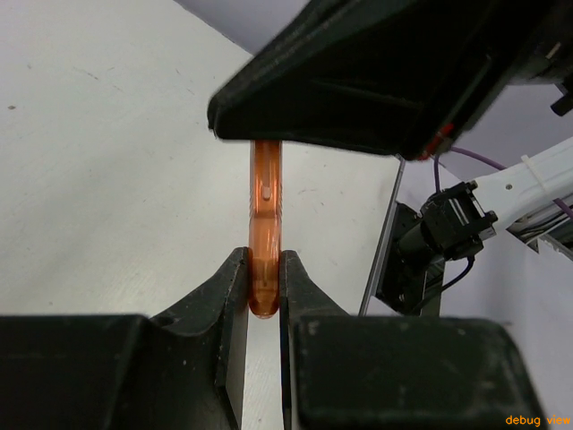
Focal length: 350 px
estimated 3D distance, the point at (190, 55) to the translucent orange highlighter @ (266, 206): 54 cm
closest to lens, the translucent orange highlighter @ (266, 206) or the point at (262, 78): the point at (262, 78)
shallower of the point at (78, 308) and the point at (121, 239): the point at (78, 308)
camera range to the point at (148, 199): 41 cm
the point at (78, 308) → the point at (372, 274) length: 37 cm
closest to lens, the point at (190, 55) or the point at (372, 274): the point at (372, 274)
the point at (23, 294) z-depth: 31 cm
